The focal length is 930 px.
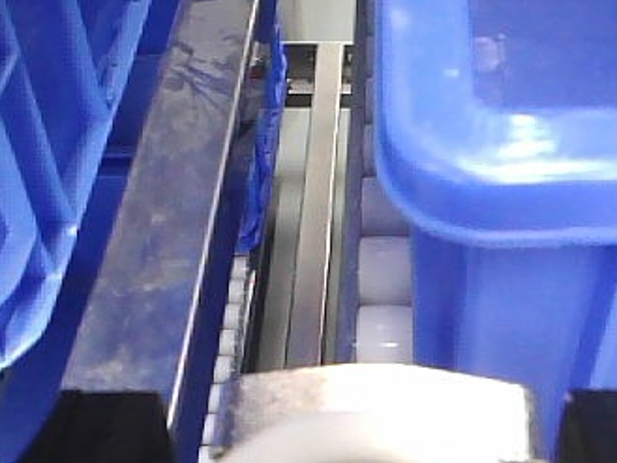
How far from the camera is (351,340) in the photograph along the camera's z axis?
0.327 meters

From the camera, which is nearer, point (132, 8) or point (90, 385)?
point (90, 385)

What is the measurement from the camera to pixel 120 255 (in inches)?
12.24

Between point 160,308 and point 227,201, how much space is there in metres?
0.063

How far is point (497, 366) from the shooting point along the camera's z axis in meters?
0.211

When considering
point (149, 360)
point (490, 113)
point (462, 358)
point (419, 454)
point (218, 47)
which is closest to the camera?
point (419, 454)

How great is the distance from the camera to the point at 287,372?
0.434 feet

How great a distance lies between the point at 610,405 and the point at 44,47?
0.915 feet

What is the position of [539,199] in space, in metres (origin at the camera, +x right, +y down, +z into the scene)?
(0.039, -0.005, 0.154)

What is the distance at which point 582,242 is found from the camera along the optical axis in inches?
6.69

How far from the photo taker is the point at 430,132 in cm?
15.7

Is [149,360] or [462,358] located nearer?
[462,358]

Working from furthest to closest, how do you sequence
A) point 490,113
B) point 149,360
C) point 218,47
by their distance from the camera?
point 218,47, point 149,360, point 490,113

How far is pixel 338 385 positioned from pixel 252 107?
0.297 metres

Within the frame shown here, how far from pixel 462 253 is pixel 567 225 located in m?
0.031

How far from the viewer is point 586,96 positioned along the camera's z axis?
406mm

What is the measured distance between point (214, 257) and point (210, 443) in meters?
0.062

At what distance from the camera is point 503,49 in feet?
1.423

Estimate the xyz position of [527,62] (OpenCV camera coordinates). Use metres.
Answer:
(0.103, -0.079, 0.427)

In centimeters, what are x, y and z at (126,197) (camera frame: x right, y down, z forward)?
(-6.4, -1.2, 33.2)

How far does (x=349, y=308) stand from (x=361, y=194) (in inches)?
2.48

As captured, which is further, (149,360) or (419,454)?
(149,360)

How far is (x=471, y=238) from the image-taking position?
158 millimetres
